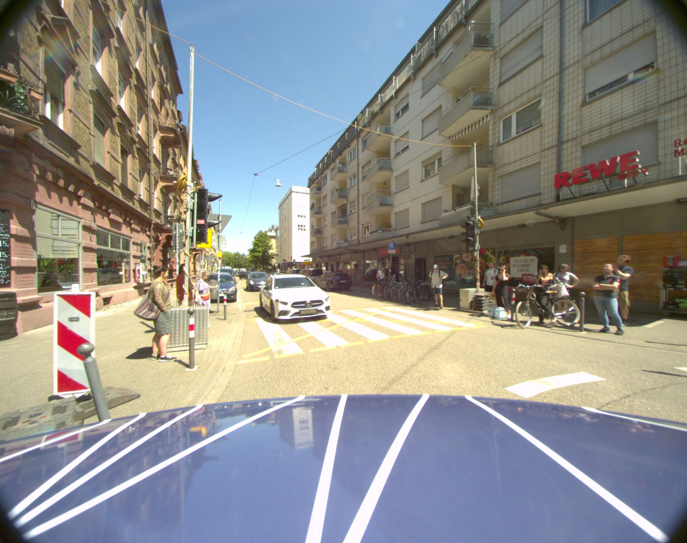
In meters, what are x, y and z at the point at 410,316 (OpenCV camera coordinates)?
(2.46, 1.58, 8.96)

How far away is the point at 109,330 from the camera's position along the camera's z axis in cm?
338

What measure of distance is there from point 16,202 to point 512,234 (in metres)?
16.3

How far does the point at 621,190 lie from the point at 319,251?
2801cm

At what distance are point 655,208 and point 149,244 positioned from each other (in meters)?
22.2

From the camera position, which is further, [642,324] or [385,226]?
[385,226]

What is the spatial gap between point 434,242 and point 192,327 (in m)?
14.2

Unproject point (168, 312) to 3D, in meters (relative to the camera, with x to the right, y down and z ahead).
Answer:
(-3.31, 0.72, 4.53)

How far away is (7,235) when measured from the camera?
535 cm

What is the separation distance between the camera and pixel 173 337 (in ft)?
11.1

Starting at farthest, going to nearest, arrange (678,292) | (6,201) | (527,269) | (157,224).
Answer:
(157,224) > (527,269) > (678,292) > (6,201)

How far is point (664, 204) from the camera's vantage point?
6.86 m

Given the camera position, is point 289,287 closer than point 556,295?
No

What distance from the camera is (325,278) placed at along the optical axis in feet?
62.3

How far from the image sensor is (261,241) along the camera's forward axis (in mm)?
69194

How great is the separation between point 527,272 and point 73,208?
17.0 metres

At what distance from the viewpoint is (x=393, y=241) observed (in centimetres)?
1627

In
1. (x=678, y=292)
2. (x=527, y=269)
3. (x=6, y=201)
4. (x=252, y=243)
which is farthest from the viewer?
(x=252, y=243)

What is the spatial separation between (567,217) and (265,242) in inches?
2678

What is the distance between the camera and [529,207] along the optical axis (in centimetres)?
1004

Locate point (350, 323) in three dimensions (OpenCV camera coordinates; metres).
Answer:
(0.18, 1.55, 7.67)

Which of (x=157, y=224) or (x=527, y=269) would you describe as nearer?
(x=527, y=269)

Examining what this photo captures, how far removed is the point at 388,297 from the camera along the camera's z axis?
1243 centimetres
